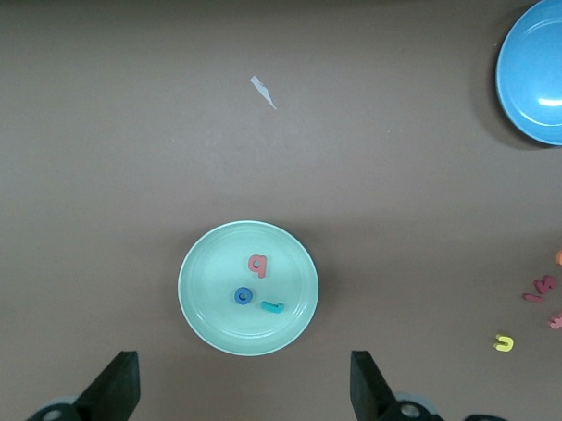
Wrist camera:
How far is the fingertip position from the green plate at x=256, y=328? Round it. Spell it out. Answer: Thirty-eight centimetres.
